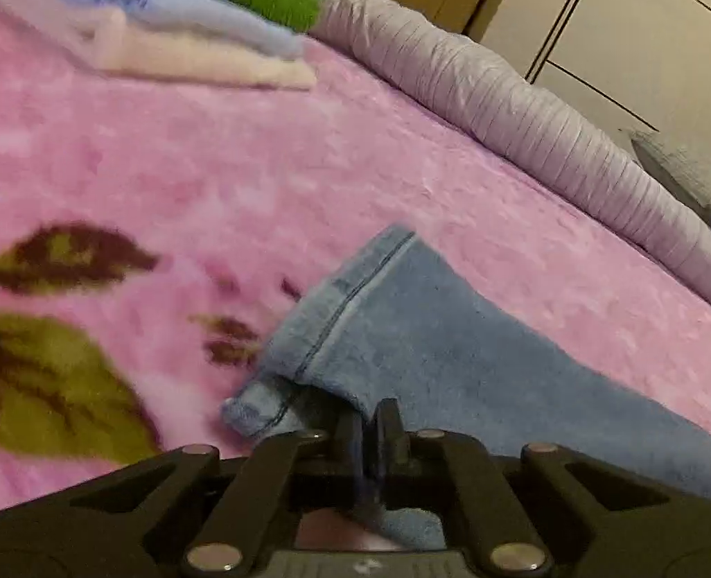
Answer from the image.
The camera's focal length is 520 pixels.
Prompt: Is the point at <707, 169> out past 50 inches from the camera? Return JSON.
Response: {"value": false}

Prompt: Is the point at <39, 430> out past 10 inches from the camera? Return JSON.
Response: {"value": false}

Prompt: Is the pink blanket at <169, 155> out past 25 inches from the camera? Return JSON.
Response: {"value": false}

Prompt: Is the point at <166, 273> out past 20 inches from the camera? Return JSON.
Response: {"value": false}

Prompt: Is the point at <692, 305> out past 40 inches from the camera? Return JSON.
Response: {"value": false}

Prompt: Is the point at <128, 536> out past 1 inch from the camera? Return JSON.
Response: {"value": true}

